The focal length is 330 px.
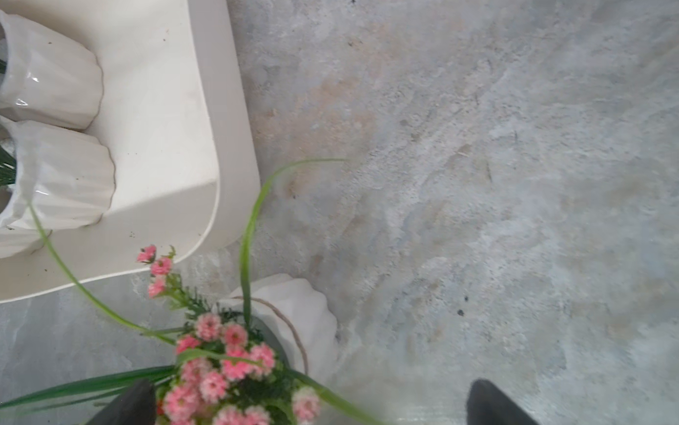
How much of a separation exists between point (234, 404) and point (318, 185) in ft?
0.59

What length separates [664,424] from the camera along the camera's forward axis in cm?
22.0

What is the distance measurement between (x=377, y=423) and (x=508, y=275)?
144 millimetres

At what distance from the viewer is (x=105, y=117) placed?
32.3 centimetres

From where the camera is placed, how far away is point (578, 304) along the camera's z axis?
9.10 inches

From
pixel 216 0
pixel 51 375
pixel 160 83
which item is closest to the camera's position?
pixel 216 0

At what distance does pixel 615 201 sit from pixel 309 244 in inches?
8.36

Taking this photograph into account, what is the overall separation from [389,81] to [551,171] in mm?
129

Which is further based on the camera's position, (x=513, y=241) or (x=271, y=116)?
(x=271, y=116)

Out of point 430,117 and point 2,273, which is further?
point 2,273

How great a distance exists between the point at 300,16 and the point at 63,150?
0.765 ft

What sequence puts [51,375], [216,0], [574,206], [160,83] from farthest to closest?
[51,375], [160,83], [216,0], [574,206]

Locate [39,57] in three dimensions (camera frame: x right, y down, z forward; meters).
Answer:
(-0.256, -0.123, 0.261)

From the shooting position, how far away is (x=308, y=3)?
10.88 inches

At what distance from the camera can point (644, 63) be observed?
0.737ft

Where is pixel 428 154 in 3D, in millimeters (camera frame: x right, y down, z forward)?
(66, -41, 254)

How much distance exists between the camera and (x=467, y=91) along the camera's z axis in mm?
248

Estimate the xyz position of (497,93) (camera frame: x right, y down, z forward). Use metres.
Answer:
(0.111, -0.079, 0.243)

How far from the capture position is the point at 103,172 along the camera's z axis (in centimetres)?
30.7

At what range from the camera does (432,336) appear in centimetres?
25.2

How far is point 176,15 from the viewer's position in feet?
0.98

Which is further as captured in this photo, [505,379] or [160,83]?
[160,83]

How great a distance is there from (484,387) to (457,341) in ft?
0.54
